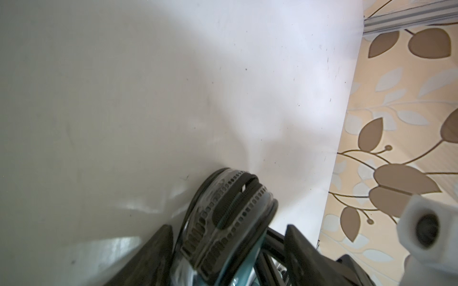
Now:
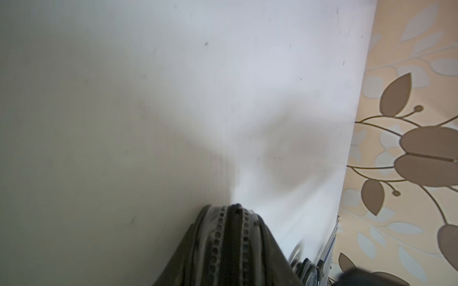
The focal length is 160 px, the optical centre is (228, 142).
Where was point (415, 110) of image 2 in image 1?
[386, 149]
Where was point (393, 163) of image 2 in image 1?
[368, 194]
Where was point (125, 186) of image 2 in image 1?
[188, 151]
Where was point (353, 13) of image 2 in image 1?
[339, 64]
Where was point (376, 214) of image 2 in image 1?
[352, 241]
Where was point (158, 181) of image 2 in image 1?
[205, 154]
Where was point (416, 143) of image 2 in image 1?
[387, 177]
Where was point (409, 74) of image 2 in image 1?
[381, 118]
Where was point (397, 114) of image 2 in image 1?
[372, 150]
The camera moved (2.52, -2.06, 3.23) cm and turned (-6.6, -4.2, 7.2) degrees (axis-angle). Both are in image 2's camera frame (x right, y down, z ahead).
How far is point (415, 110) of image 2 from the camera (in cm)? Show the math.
Same point in image 1: (386, 149)
Lens distortion: small
Without the rotation = (386, 149) rotated by (6.6, 4.2, -7.2) degrees = (411, 108)
Disparity in x = 411 - 415 = -4 px, too small to triangulate
Estimated depth ≈ 42.4 cm
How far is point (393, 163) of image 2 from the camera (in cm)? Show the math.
Same point in image 1: (368, 194)
Lens distortion: small
Without the rotation = (368, 194) rotated by (6.6, 4.2, -7.2) degrees = (391, 158)
Disparity in y = 158 - 163 = -5 px, too small to triangulate
Estimated depth ≈ 46.7 cm
